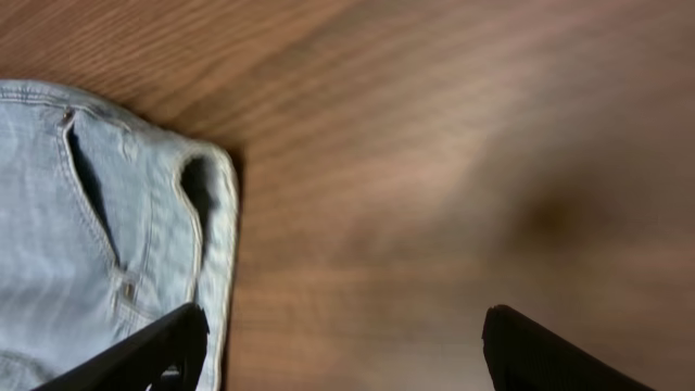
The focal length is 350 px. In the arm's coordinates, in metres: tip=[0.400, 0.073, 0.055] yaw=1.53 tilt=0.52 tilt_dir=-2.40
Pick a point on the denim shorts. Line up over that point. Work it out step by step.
Denim shorts: pixel (143, 229)
Spot straight below the gripper: (400, 263)
Offset right in the picture: about -0.154 m
Offset up in the picture: about 0.005 m
Picture right, in the arm's axes = (cos(yaw), sin(yaw)) = (cos(1.53), sin(1.53)) = (0.041, 0.999)
Picture up, in the arm's axes = (-sin(yaw), cos(yaw)) = (-0.999, 0.041)
Move = offset right * picture right + offset up * picture up = -0.154 * (0.041, 0.999) + 0.005 * (-0.999, 0.041) = (-0.011, -0.154) m
New position = tip + move = (0.400, 0.073) + (-0.011, -0.154) = (0.389, -0.081) m
Distance to move = sqrt((-0.011)^2 + (-0.154)^2) = 0.154 m
Lined up before the move (within 0.02 m)? 0.154 >= 0.02, so no
